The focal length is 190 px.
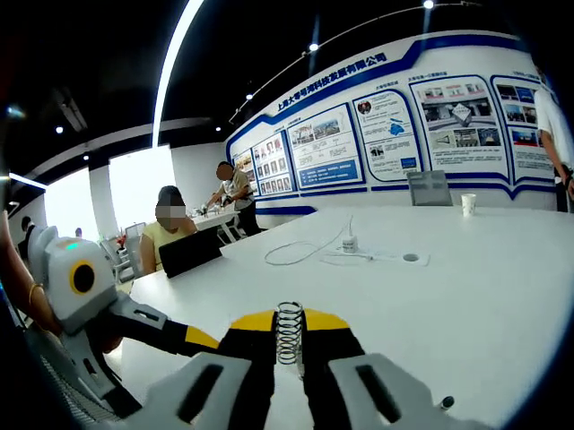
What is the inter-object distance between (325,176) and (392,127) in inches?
47.41

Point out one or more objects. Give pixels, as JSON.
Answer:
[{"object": "paper cup", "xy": [467, 204]}]

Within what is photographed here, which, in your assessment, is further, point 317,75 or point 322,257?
point 317,75

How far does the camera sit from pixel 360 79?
1690 millimetres

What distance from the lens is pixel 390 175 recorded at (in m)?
1.90

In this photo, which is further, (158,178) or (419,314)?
(158,178)

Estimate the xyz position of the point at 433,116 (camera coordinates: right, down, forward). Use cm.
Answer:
(145.8, -107.8, 127.1)

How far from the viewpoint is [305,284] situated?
0.38m

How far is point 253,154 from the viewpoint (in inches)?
147.09

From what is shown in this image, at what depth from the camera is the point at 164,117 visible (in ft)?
9.21

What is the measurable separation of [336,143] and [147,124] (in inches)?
142.76

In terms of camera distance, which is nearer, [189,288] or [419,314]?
[419,314]

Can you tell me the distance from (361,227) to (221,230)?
188.6cm

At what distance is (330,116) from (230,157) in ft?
10.40

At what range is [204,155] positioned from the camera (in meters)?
4.30

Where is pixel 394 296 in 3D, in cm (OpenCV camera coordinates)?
(17.7, 12.7, 27.0)

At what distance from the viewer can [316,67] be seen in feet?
6.59

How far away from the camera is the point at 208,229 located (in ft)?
2.00
